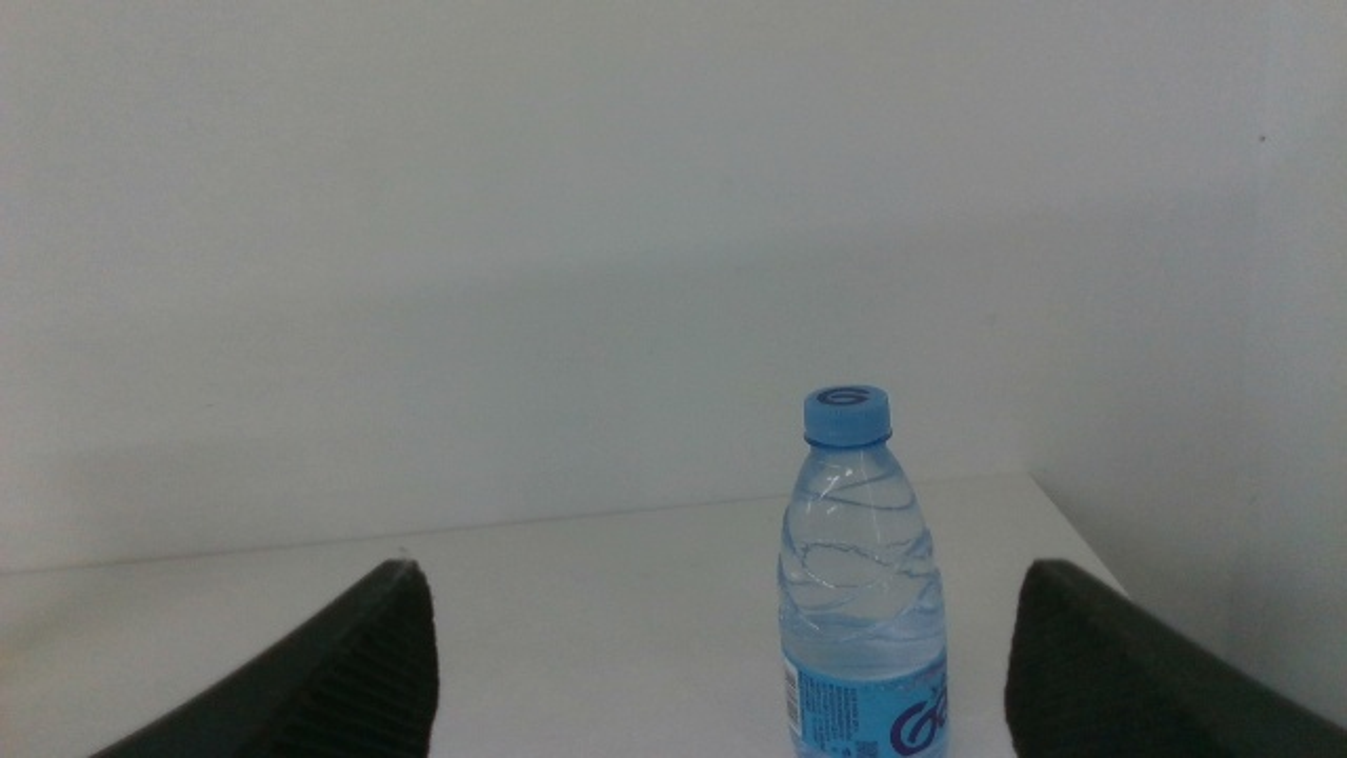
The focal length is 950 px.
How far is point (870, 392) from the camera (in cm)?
36.4
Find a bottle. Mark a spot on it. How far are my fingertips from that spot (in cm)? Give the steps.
Where the fingertips would meet: at (717, 640), depth ≈ 11.9 cm
Bottle: at (857, 575), depth ≈ 35.1 cm
Forward = object depth - fingertip depth = 35.1 - 11.9 = 23.2 cm
Right of the fingertips ≈ 6.6 cm
Down from the fingertips ≈ 3.9 cm
Straight-line distance = √(forward² + right² + down²) = √(23.2² + 6.6² + 3.9²) = 24.4 cm
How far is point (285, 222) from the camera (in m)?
0.61
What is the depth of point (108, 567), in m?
0.67
